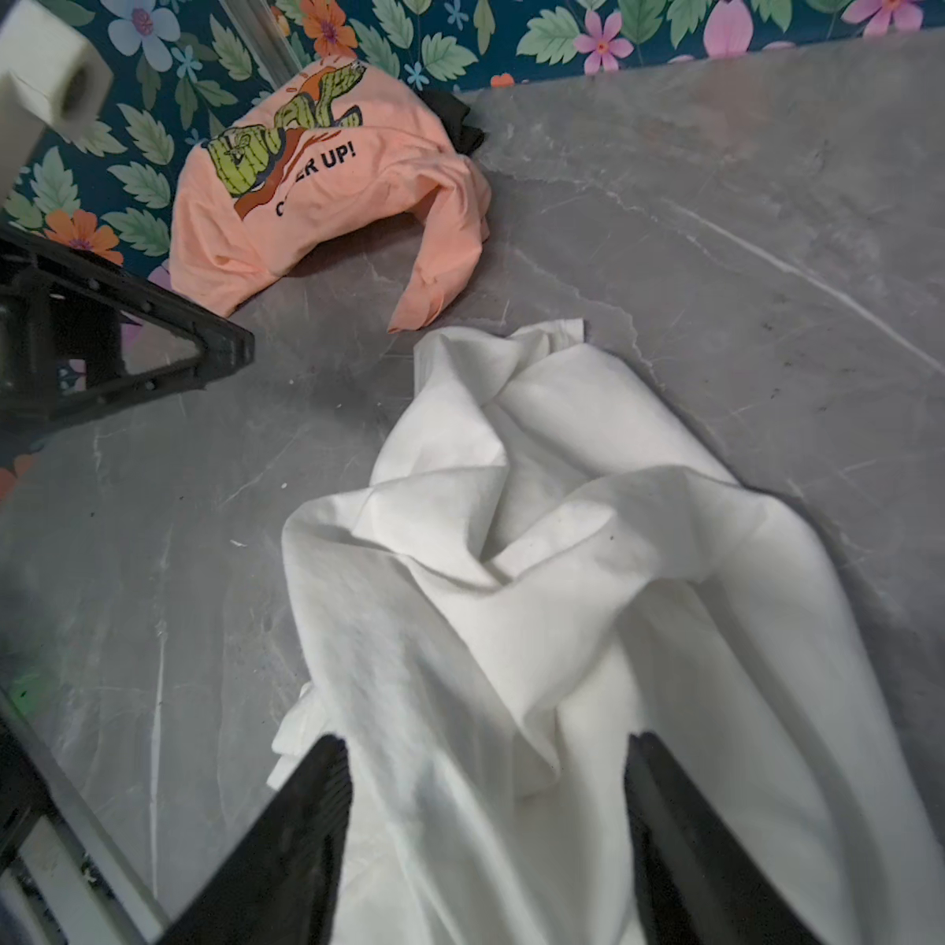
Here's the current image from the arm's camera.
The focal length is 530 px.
would 60 mm of forward travel leave the gripper short of the white cloth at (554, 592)
Answer: Yes.
Identify whether the white cloth is left or right of the gripper in the image.
Answer: right
